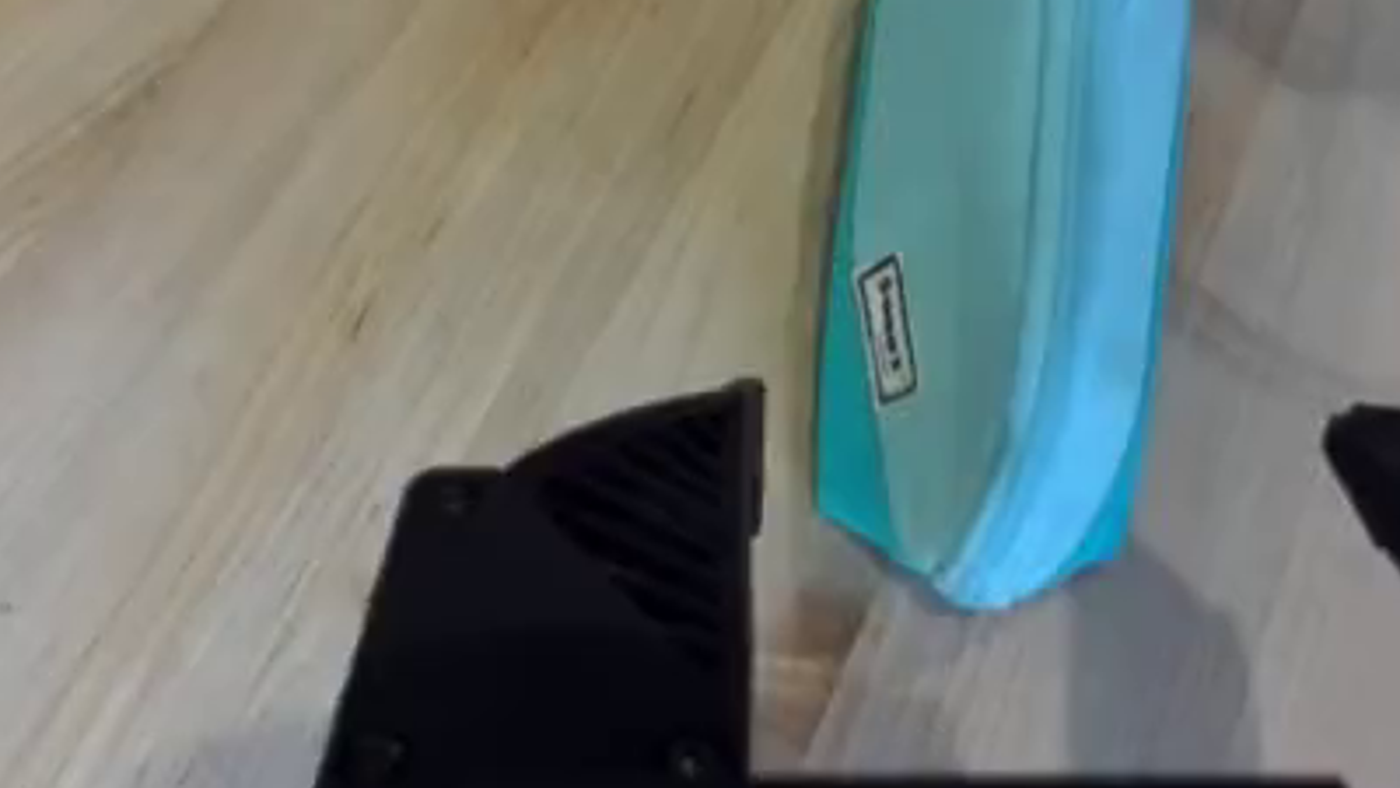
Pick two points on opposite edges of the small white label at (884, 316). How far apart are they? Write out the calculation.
Physical size: about 3.3 cm
Edges: (875, 262), (898, 397)
Size in pixels = sqrt((898 - 875)^2 + (397 - 262)^2) = 137 px
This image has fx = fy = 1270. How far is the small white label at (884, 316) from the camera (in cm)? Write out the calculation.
Distance from the camera = focal length * physical size / size in pixels = 1270 * 3.3 / 137 = 30.6 cm
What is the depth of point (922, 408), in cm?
27.6
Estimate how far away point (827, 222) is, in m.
0.344
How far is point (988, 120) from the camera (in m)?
0.269
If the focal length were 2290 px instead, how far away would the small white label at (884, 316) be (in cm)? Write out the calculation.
Distance from the camera = focal length * physical size / size in pixels = 2290 * 3.3 / 137 = 55.2 cm
